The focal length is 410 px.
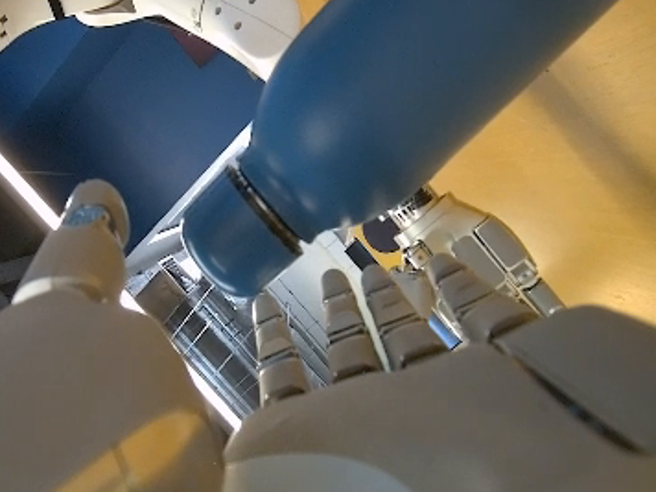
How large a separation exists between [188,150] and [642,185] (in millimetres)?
3710

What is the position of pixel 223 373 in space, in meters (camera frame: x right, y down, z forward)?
(-1.144, 1.275, 4.262)

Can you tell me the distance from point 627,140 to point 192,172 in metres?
3.695

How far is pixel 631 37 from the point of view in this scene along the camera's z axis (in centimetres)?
31.6

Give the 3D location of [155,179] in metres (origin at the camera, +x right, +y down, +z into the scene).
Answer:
(-1.654, -0.588, 3.691)

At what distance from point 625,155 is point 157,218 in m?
3.837

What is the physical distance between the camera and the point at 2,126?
9.806 feet

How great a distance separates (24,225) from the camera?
3198mm

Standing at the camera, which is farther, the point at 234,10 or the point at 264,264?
the point at 234,10

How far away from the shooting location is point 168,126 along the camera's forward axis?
3.642m

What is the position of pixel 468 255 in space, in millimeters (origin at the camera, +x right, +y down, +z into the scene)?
(119, 9, 394)

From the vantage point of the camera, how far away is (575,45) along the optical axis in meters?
0.357

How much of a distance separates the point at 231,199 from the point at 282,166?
0.021 meters

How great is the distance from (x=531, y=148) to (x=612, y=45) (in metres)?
0.182

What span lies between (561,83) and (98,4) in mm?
487

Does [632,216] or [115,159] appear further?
[115,159]

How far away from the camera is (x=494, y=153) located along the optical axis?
589 mm

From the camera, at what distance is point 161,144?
365.6 centimetres

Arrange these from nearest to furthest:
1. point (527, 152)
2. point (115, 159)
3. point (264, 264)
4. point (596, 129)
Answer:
point (264, 264) < point (596, 129) < point (527, 152) < point (115, 159)

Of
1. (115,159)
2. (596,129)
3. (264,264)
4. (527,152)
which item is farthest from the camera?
(115,159)

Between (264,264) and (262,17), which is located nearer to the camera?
(264,264)

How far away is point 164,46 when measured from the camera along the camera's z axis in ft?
11.692

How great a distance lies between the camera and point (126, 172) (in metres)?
3.660
